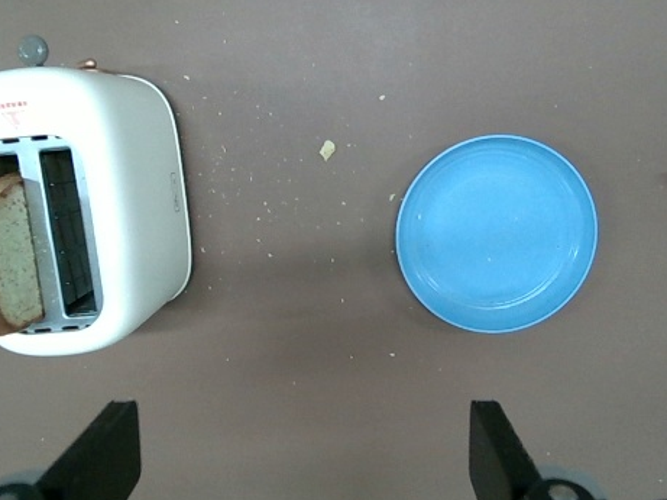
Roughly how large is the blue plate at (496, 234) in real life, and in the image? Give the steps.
Actual span: about 19.7 cm
Edges: (397, 233), (596, 233)
Span in the image = 596 - 397 = 199 px
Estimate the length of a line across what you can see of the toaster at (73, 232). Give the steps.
Actual span: about 21.3 cm
Edges: (52, 68), (89, 349)
Span in the image = sqrt((89 - 52)^2 + (349 - 68)^2) = 283 px
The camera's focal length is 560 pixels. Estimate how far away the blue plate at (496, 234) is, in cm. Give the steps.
Distance = focal length * actual span / span in the image = 560 * 19.7 / 199 = 55.4 cm
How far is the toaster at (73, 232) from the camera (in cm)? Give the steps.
Distance = focal length * actual span / span in the image = 560 * 21.3 / 283 = 42.1 cm
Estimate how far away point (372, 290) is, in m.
0.58
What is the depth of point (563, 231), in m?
0.56
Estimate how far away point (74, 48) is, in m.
0.56
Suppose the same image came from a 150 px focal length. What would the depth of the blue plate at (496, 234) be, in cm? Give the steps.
Distance = focal length * actual span / span in the image = 150 * 19.7 / 199 = 14.8 cm
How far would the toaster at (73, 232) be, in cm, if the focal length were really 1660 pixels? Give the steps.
Distance = focal length * actual span / span in the image = 1660 * 21.3 / 283 = 124.9 cm
